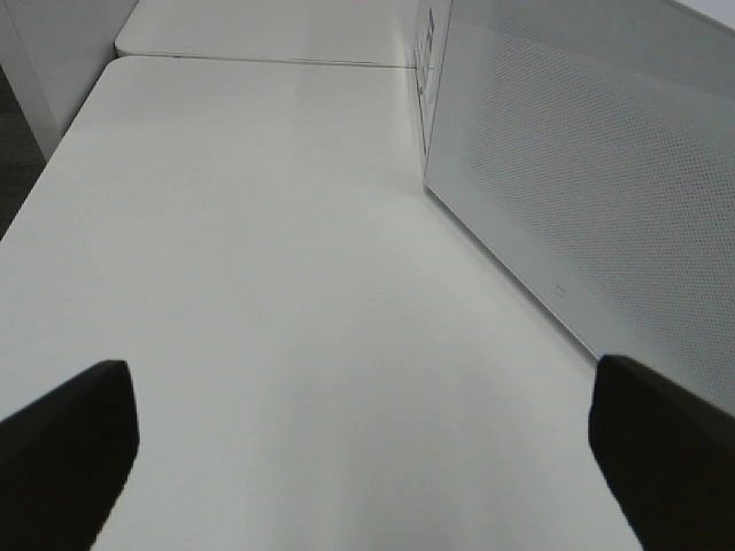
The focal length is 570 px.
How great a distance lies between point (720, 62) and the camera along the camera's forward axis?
245mm

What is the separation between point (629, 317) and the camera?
340mm

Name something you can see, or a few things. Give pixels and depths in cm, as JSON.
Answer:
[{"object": "microwave door", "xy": [598, 172], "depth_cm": 32.5}]

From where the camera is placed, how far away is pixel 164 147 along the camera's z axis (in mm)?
532

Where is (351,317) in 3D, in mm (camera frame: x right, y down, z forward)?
(-9, 48, 403)

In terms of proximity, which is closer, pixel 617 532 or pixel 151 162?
pixel 617 532

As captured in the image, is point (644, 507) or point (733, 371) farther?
point (733, 371)

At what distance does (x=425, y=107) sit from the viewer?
0.52m

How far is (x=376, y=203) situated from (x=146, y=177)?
0.20 metres

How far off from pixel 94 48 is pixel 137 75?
51mm

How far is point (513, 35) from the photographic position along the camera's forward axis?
349 millimetres

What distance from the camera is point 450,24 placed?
0.40 m

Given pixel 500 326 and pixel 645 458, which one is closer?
pixel 645 458

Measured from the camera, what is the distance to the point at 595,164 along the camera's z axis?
325 mm

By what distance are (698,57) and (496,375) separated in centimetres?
21.6

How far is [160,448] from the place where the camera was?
33.6 cm

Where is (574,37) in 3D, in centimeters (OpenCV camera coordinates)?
(11.3, -11.5, 30.9)

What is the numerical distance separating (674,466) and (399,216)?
0.39 m
